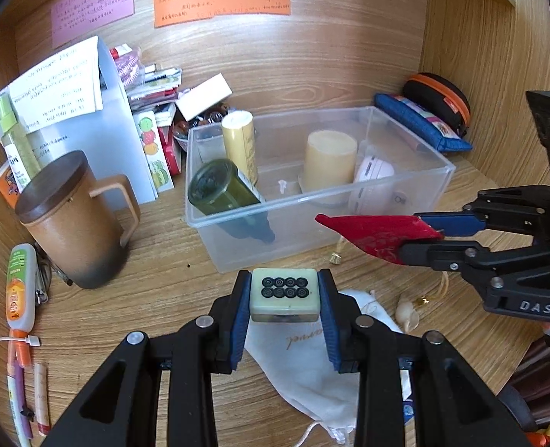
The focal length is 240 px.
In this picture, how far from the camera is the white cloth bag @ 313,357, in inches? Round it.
5 in
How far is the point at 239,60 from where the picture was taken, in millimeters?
303 mm
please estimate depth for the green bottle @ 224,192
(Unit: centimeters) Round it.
15 cm
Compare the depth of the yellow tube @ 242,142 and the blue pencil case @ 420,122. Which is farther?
the blue pencil case
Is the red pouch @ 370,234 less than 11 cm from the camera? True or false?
false
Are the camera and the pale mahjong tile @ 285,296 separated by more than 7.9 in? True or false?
false
